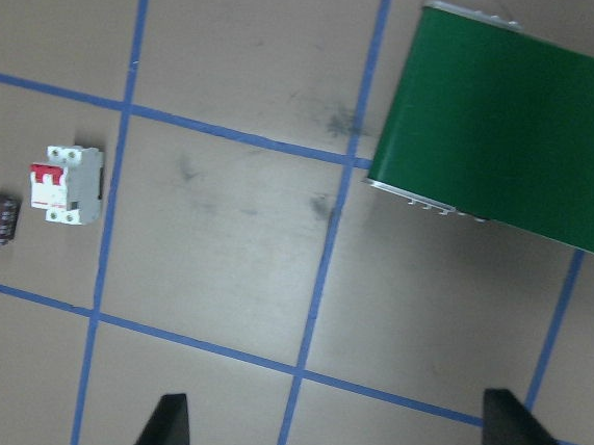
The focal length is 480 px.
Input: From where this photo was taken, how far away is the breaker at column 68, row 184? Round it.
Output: 47 centimetres
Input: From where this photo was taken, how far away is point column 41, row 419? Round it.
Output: 57 centimetres
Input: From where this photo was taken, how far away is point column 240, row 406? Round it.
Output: 54 centimetres
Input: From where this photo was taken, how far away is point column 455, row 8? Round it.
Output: 44 centimetres
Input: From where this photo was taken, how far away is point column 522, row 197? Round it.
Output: 41 centimetres
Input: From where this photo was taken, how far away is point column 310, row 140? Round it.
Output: 49 centimetres
